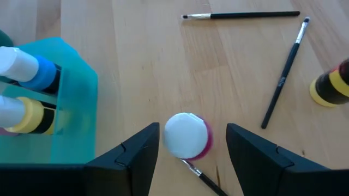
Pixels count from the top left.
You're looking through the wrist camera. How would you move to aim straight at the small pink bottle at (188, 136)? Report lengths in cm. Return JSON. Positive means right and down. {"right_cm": -0.3, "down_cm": 0.0}
